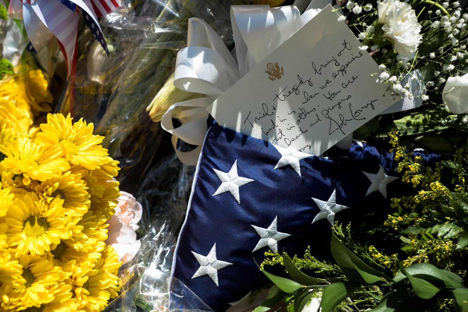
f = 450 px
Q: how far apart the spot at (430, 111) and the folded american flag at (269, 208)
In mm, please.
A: Straight line: 215 mm.
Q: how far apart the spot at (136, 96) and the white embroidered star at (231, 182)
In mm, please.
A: Straight line: 181 mm.
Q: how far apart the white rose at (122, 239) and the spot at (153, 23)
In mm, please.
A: Straight line: 256 mm.
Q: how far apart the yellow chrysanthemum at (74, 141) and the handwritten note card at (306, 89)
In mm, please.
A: Straight line: 240 mm.
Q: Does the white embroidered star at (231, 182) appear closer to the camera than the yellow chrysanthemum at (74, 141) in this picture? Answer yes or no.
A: no
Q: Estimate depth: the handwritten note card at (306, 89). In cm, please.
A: About 47.5 cm.
